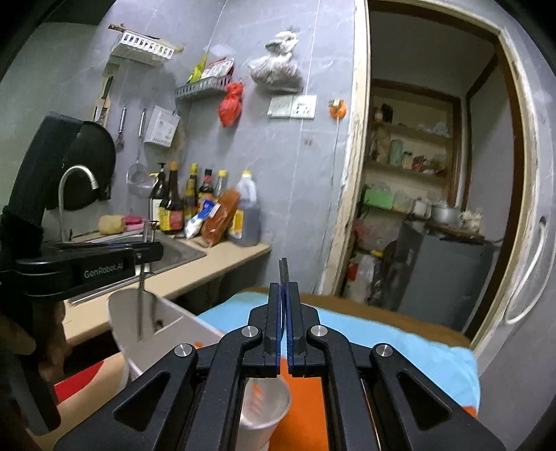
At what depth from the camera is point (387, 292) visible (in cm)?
128.3

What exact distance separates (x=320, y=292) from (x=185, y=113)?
991 millimetres

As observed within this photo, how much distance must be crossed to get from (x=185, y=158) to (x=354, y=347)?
3.398ft

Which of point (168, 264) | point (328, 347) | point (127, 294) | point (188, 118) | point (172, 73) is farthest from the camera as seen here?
point (188, 118)

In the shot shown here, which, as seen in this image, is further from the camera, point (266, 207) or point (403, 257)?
point (403, 257)

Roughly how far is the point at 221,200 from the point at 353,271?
1.183 m

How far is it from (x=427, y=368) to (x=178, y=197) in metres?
0.856

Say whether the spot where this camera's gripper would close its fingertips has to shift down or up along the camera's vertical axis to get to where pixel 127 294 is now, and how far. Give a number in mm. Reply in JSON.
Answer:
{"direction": "down", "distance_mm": 24}

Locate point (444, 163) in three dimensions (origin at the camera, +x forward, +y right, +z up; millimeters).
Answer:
(1425, 1491, 642)

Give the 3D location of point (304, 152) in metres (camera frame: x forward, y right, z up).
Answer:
(0.665, 0.084, 0.268)

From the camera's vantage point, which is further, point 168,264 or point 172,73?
point 172,73

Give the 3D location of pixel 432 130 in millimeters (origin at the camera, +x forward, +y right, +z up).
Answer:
(1348, 1341, 909)

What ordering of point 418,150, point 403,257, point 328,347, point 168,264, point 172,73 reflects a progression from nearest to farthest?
point 328,347 → point 168,264 → point 172,73 → point 403,257 → point 418,150

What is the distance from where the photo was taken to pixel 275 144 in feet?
2.302

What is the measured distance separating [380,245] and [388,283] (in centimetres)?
44.9

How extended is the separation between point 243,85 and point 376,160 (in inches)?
54.41

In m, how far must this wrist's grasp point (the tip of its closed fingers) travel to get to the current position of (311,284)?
0.638

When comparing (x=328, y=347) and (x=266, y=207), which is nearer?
(x=328, y=347)

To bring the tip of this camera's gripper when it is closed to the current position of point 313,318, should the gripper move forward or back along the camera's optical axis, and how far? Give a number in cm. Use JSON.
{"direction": "back", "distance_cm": 3.7}

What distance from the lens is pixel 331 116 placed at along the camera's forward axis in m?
0.601

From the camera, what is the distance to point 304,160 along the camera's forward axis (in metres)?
0.670

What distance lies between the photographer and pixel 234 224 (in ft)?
2.332

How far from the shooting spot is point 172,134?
2.437 feet

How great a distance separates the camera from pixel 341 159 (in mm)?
624

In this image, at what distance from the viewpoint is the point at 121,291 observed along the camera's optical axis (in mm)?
164

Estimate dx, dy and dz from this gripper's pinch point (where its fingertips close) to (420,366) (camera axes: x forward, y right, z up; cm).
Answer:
(11.6, 23.3, -18.3)

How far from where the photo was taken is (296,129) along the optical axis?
659 millimetres
